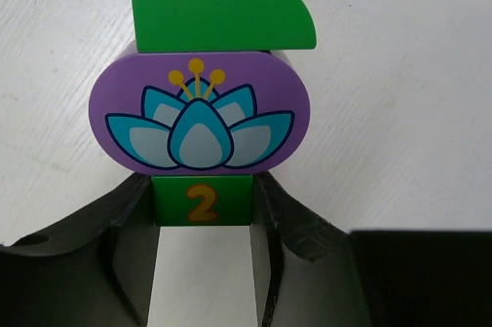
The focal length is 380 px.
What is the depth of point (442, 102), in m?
0.285
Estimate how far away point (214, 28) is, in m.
0.102
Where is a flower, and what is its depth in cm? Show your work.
Location: (200, 128)
Endpoints: (142, 97), (264, 160)
Size in pixels = sqrt((264 - 142)**2 + (160 - 97)**2) = 137 px
True size ~ 4.2 cm
Depth = focal length * true size / size in pixels = 380 * 4.2 / 137 = 11.6 cm
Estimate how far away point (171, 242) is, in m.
0.283
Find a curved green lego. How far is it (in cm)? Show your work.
Location: (225, 7)
Endpoints: (133, 3), (301, 0)
Size in pixels = sqrt((301 - 133)**2 + (3 - 0)**2) = 168 px
True size ~ 4.4 cm
Depth = focal length * true size / size in pixels = 380 * 4.4 / 168 = 10.0 cm
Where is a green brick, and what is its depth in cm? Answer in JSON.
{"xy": [184, 199], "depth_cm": 12.8}
